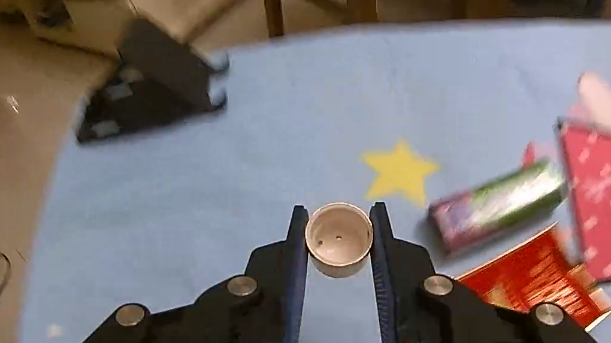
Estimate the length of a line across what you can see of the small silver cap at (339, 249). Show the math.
True size ≈ 2.4 cm
Edge pixels: (339, 202), (339, 277)
Size in pixels = 277 - 202 = 75 px
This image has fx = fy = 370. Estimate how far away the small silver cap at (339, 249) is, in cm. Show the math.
Depth = focal length × true size / size in pixels = 370 × 2.4 / 75 = 11.8 cm
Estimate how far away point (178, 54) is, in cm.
27.9
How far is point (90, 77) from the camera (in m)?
1.163
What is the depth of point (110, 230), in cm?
21.0
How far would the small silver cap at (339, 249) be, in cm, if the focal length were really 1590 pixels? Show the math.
Depth = focal length × true size / size in pixels = 1590 × 2.4 / 75 = 50.9 cm
